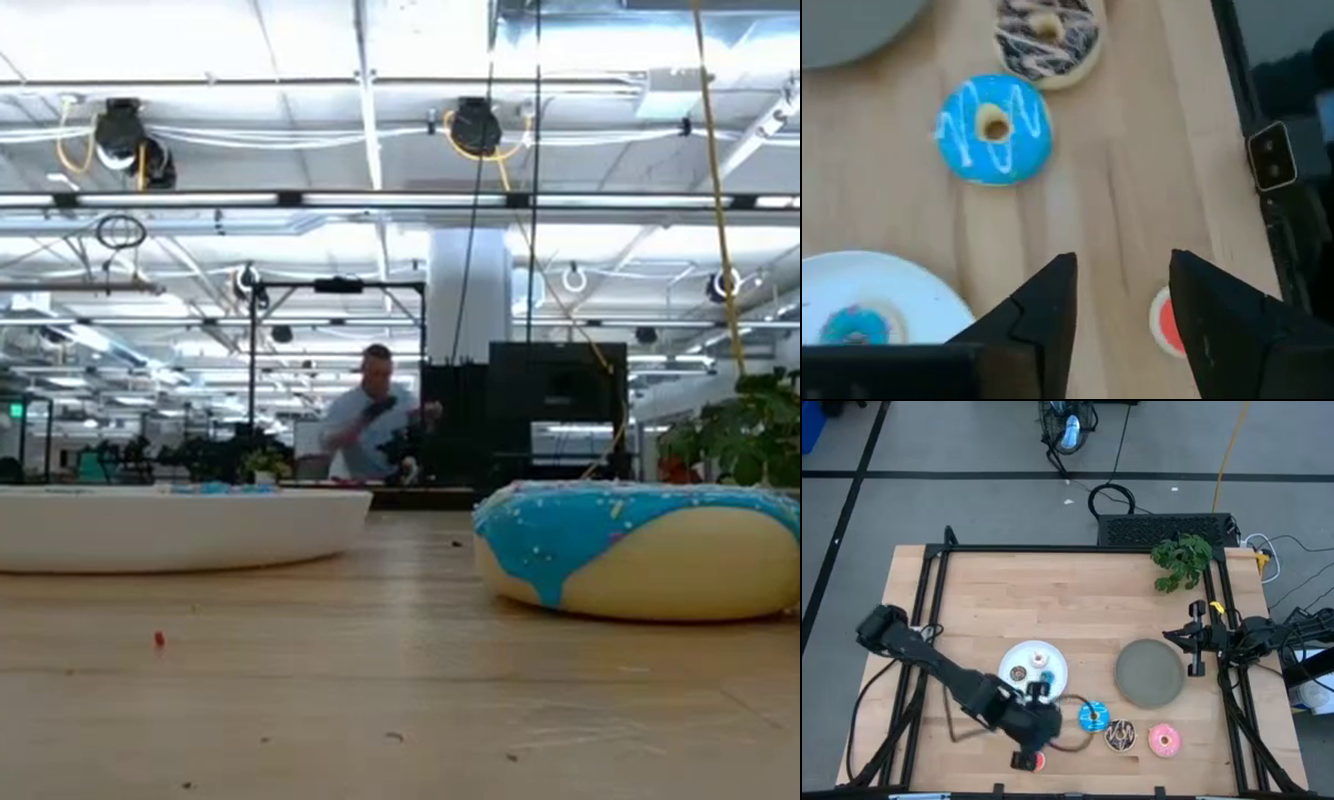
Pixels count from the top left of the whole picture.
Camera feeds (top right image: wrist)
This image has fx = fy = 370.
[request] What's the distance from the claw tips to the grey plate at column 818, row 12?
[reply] 32.1cm from the fingertips.
